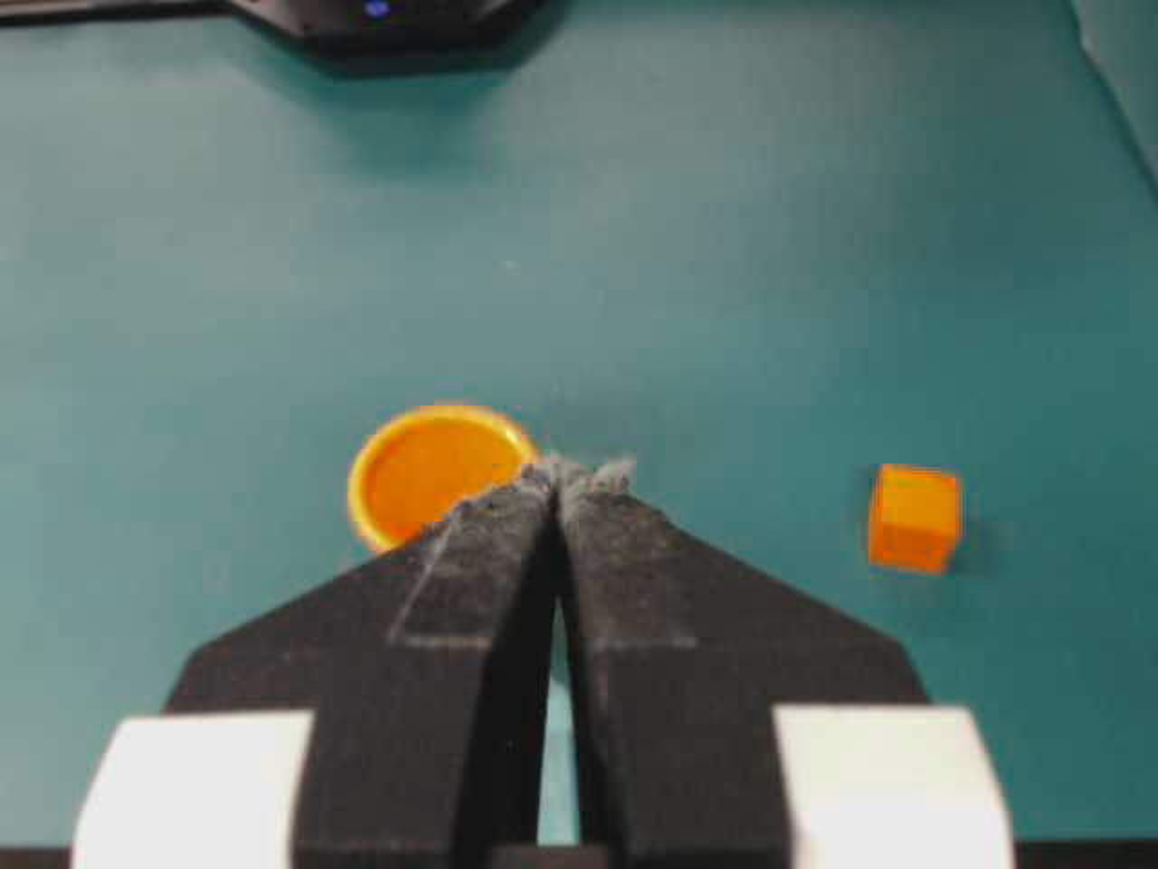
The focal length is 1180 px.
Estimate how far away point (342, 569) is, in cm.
41.4
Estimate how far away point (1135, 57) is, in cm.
55.2
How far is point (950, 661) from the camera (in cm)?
40.0
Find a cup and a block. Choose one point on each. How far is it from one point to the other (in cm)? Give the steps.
Cup: at (433, 473), depth ≈ 38.6 cm
Block: at (914, 518), depth ≈ 40.5 cm
Offset across the image ≈ 16.4 cm
Depth offset = 40.5 - 38.6 = 1.9 cm
Distance = √(offset across the image² + depth offset²) = √(16.4² + 1.9²) = 16.5 cm
